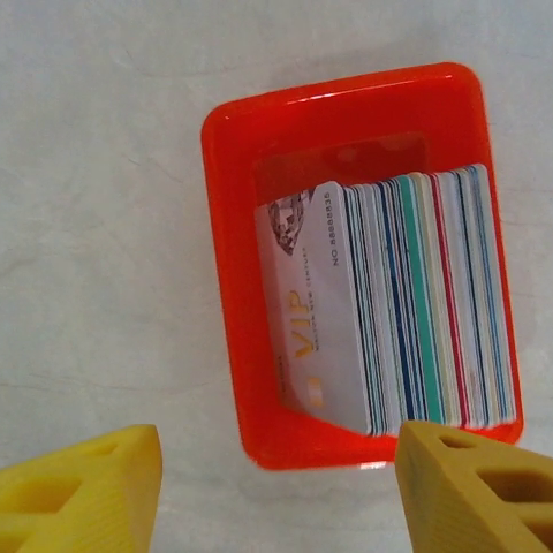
Operator: To look directly at the credit cards at (389,312), should a person sharing the camera's viewpoint turn right or left?
Robot: right
Operator: If a crop mistakenly cut the credit cards at (389,312) out of the photo, which half was removed, left or right?
Robot: right
